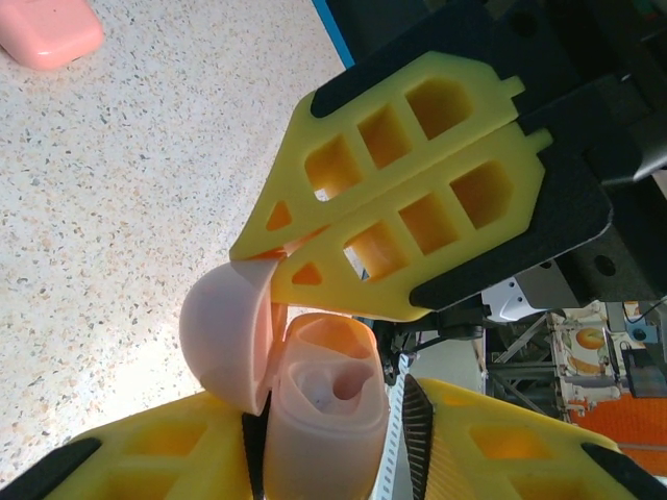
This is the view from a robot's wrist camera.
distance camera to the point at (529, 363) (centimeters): 352.0
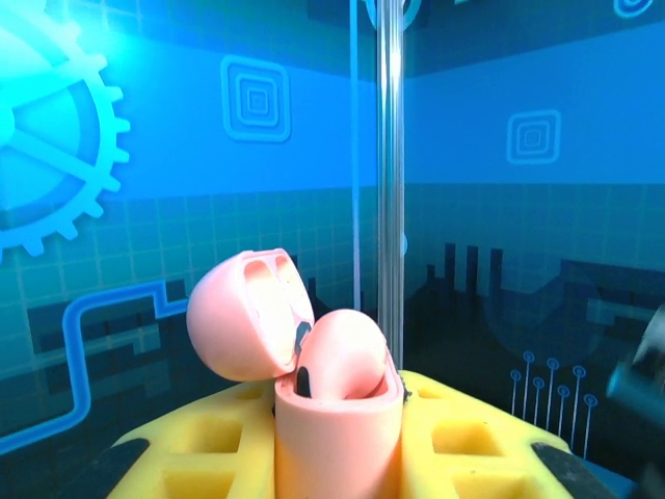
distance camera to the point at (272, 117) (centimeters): 61.3
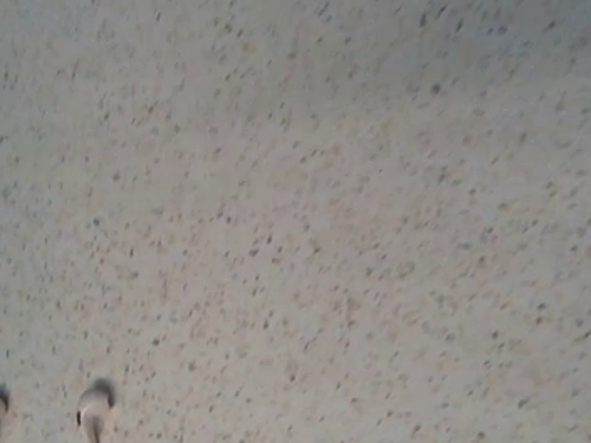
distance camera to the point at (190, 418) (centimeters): 31.8
